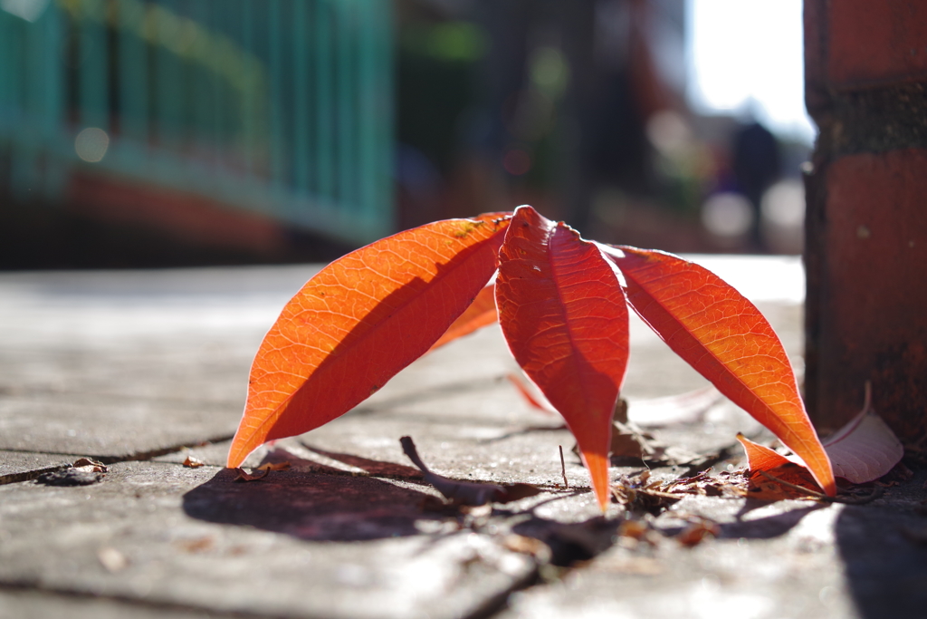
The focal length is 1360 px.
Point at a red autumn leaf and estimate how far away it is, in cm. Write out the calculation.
Pixel: (566, 329)
Endpoints: (530, 206), (605, 509)
Apparent size = √((605 - 530)² + (509 - 206)²) = 312 px
Real size ≈ 5.8 cm
Distance = focal length × real size / apparent size = 1360 × 5.8 / 312 = 25.3 cm
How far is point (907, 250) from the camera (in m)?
0.320
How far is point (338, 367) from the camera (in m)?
0.273
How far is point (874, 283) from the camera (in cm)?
32.8
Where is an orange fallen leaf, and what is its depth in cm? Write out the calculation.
Pixel: (363, 324)
Endpoints: (227, 464), (494, 217)
Apparent size = √((494 - 227)² + (464 - 217)²) = 364 px
Real size ≈ 7.3 cm
Distance = focal length × real size / apparent size = 1360 × 7.3 / 364 = 27.3 cm
